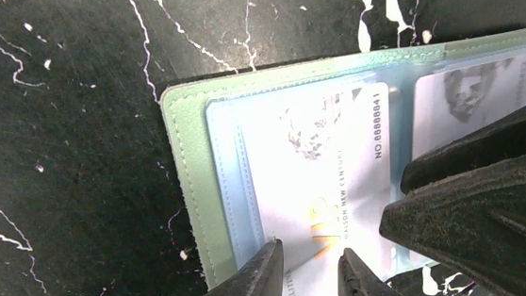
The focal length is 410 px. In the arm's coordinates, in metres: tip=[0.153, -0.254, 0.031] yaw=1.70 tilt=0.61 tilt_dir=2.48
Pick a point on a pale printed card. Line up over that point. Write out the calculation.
Pale printed card: at (326, 176)
Going straight down, the gripper lands at: (296, 239)
Error right in the picture ≈ 0.012 m
Error up in the picture ≈ 0.024 m
Picture right, in the arm's axes = (cos(yaw), sin(yaw)) = (cos(1.70), sin(1.70)) = (-0.129, 0.992)
Picture up, in the arm's axes = (-sin(yaw), cos(yaw)) = (-0.992, -0.129)
Move = error right * picture right + error up * picture up = 0.012 * (-0.129, 0.992) + 0.024 * (-0.992, -0.129) = (-0.025, 0.009) m
Goal = tip + move = (0.153, -0.254) + (-0.025, 0.009) = (0.128, -0.245) m
Length of the move = sqrt((-0.025)^2 + 0.009^2) = 0.027 m
Lined up already (within 0.02 m)? 0.027 >= 0.02, so no
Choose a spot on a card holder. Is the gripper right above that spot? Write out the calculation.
Card holder: at (188, 163)
Going straight down, the gripper lands at: (296, 239)
Error right in the picture ≈ -0.036 m
Error up in the picture ≈ 0.035 m
Picture right, in the arm's axes = (cos(yaw), sin(yaw)) = (cos(1.70), sin(1.70)) = (-0.129, 0.992)
Picture up, in the arm's axes = (-sin(yaw), cos(yaw)) = (-0.992, -0.129)
Move = error right * picture right + error up * picture up = -0.036 * (-0.129, 0.992) + 0.035 * (-0.992, -0.129) = (-0.030, -0.040) m
Goal = tip + move = (0.153, -0.254) + (-0.030, -0.040) = (0.123, -0.294) m
Length of the move = sqrt((-0.030)^2 + (-0.040)^2) = 0.050 m
Lined up (within 0.02 m)? 0.050 >= 0.02, so no
